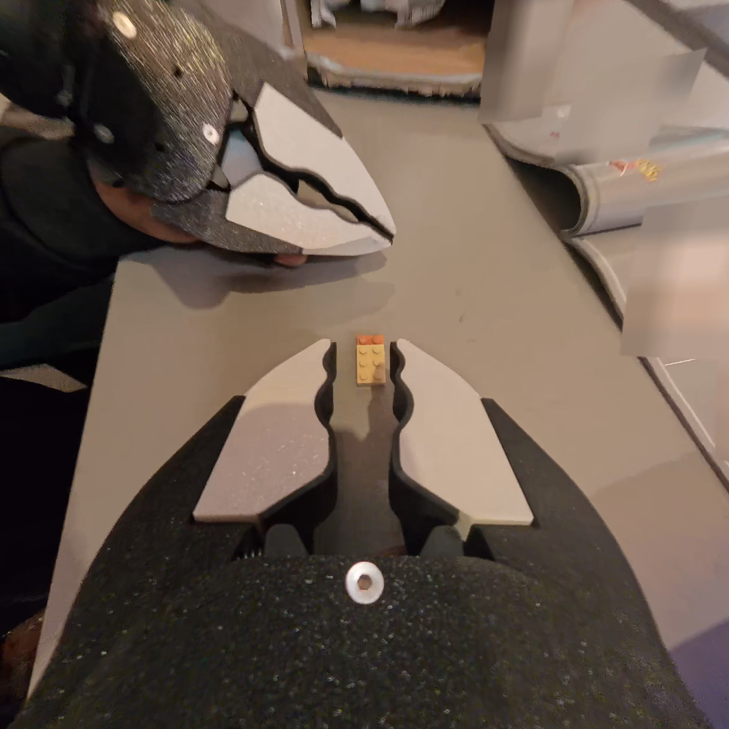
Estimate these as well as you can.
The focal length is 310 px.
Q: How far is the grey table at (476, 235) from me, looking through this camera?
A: 0.229 meters
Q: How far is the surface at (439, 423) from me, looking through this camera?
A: 0.086 meters
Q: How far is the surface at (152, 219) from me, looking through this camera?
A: 0.182 meters
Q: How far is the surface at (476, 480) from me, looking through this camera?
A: 0.071 meters
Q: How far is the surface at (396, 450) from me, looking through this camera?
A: 0.079 meters
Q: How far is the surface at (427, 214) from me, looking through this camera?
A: 0.240 meters
